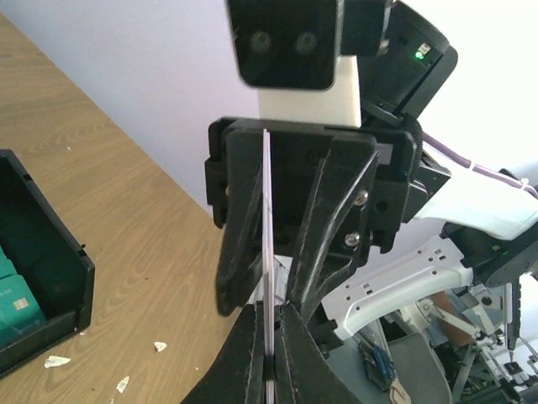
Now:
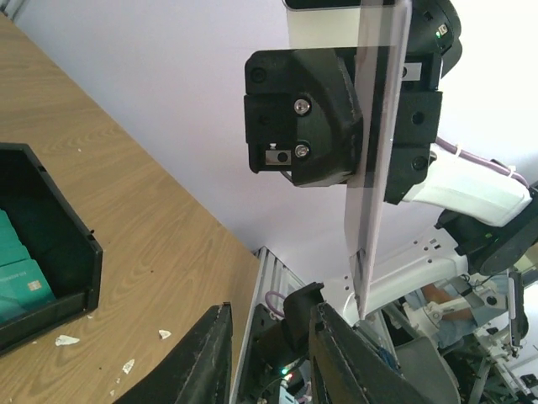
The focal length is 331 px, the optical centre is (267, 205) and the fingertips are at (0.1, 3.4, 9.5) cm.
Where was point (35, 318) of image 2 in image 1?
[23, 344]
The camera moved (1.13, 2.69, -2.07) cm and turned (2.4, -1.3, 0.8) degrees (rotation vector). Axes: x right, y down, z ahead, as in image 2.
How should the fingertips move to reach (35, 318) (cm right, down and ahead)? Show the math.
Match in image 1: (23, 344)
Lens distortion: small
Without the rotation = (23, 344) rotated by (-2.4, 1.3, -0.8) degrees = (32, 362)
Parallax in y = 362 − 318 = 44 px
Pixels from centre = 362 − 205 = 157 px
Depth = (focal length × move down − pixels from centre × move ahead) ÷ parallax = (331 × 2.69 − 157 × (-2.07)) ÷ 44 = (890.39 − (-324.99)) ÷ 44 = 1215.38 ÷ 44 = 27.6 cm
Right of the camera ≈ -19.6 cm
Down from the camera ≈ 9.6 cm
Offset = (right, down, depth) − fingertips = (-19.6, 9.6, 27.6) − (0.1, 3.4, 9.5) = (-19.7, 6.2, 18.1) cm
Between the fingers? no
